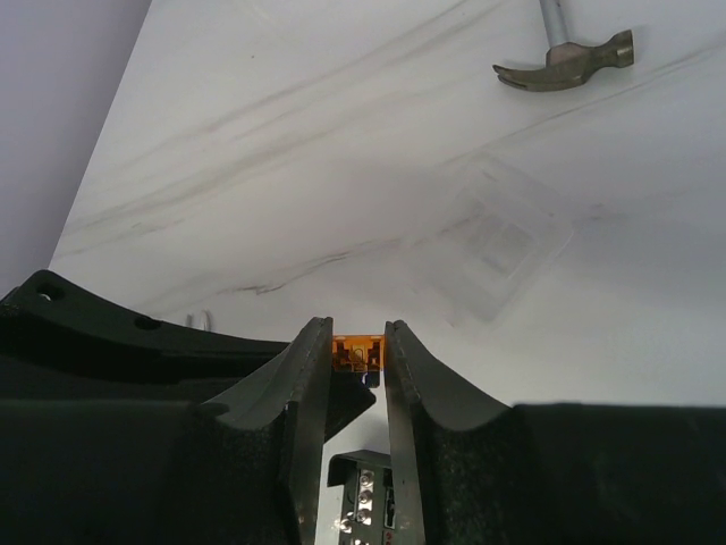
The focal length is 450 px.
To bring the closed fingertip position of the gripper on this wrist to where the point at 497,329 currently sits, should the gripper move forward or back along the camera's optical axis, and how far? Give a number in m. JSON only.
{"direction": "forward", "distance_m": 0.127}

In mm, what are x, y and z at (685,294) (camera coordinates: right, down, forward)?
(167, 10, 231)

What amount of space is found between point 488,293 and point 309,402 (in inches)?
8.78

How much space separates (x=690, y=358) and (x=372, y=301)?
19.1 centimetres

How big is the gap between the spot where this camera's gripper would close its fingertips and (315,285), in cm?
20.8

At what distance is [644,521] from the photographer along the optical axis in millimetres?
29

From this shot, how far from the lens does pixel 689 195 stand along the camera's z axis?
0.240m

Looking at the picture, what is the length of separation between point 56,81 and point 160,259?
1.066 feet

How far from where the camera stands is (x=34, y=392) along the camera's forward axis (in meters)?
0.124

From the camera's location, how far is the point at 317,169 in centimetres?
38.0

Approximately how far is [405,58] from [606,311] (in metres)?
0.245

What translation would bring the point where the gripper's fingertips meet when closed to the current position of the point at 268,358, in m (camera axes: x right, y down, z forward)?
(-0.028, 0.011, 0.005)

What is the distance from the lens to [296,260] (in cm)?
37.0

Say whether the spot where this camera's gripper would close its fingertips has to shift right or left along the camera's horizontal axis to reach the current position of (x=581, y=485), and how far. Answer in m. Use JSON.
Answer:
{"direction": "right", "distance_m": 0.020}

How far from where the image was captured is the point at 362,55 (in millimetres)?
381

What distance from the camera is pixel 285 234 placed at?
1.256 ft

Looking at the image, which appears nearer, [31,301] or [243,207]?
[31,301]

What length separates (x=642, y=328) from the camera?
23.8 centimetres

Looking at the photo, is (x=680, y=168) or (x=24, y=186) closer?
(x=680, y=168)

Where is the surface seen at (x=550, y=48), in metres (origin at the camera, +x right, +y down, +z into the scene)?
(0.119, -0.147, 0.285)

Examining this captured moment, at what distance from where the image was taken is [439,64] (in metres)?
0.338

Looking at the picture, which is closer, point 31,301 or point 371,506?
point 31,301

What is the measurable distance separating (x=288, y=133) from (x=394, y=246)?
16.4 centimetres

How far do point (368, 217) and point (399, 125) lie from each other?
76 mm

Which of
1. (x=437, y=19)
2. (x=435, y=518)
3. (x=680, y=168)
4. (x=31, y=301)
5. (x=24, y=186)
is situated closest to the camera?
(x=435, y=518)

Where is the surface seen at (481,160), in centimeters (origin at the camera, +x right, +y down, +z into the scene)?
(7.9, -7.9, 30.5)

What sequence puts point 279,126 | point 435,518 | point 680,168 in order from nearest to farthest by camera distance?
point 435,518 → point 680,168 → point 279,126
